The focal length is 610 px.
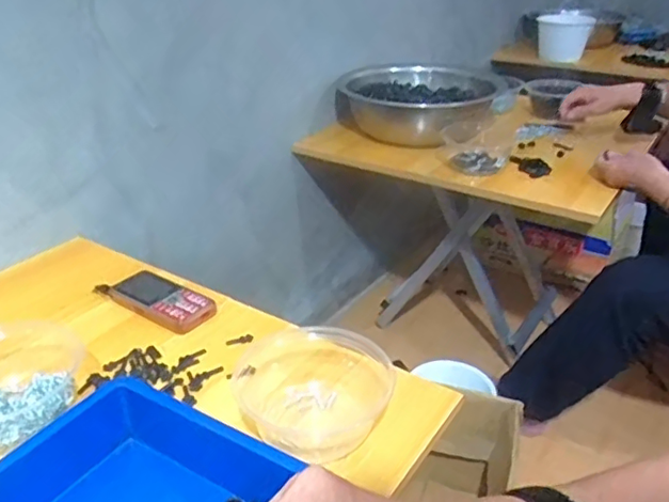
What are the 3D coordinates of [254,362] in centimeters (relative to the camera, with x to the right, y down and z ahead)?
(-8.2, 11.5, 62.1)

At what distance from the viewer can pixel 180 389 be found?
59.4 cm

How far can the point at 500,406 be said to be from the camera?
95.5cm

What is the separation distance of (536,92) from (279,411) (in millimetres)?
1115

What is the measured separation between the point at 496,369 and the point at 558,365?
15.29 inches

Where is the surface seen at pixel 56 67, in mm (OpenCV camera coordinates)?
(-357, -234, 782)

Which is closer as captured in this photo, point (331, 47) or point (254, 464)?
point (254, 464)

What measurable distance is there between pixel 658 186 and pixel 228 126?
0.735 metres

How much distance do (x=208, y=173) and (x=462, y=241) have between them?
1.873ft

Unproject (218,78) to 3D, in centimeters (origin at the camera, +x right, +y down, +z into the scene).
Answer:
(-20.4, -30.2, 107.3)

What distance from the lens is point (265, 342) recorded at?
2.130ft

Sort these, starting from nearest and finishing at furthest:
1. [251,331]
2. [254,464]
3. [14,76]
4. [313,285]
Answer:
[254,464]
[251,331]
[14,76]
[313,285]

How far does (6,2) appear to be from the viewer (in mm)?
709

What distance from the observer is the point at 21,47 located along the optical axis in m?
0.738

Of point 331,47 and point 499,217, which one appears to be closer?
point 331,47

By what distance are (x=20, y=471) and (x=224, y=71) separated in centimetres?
78.8

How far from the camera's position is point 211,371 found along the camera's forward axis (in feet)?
2.008

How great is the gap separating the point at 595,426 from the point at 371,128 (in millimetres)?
756

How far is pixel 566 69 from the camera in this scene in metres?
2.004

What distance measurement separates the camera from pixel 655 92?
3.651ft

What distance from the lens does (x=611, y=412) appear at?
123.7cm

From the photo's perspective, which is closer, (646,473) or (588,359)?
(646,473)

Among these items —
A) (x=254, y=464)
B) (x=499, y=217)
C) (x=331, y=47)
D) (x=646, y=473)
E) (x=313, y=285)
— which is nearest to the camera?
(x=646, y=473)
